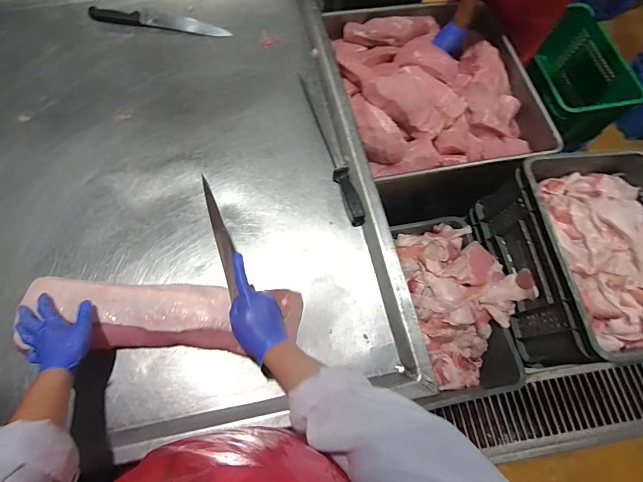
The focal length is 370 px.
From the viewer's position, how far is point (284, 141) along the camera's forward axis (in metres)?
0.827

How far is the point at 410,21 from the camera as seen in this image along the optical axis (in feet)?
3.952

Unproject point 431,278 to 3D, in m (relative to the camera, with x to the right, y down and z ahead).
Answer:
(0.317, 0.111, 1.133)

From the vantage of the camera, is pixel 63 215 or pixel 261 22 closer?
pixel 63 215

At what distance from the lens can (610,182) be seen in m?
1.114

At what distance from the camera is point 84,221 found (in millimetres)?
717

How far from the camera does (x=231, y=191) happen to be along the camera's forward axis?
2.571 ft

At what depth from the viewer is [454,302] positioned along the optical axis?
1098mm

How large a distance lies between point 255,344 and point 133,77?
28.30 inches

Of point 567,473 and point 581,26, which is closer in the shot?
point 567,473

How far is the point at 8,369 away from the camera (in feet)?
2.001

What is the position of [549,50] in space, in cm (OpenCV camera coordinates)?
(104.8, -88.9, 184.7)

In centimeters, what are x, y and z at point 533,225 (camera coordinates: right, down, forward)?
(53.8, -4.0, 101.6)

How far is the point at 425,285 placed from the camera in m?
1.136

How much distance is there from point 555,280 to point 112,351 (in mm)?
1001

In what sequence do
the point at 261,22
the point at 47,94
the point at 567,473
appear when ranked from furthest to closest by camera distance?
the point at 567,473, the point at 261,22, the point at 47,94

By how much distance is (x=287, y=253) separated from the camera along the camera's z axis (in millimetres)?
758

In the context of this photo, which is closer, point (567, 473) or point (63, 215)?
point (63, 215)

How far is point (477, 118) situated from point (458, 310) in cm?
56.0

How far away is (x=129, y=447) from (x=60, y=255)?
0.388m

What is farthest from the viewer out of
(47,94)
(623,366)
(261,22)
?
(623,366)

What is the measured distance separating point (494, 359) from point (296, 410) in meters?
0.843

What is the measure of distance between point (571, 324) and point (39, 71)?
1395mm
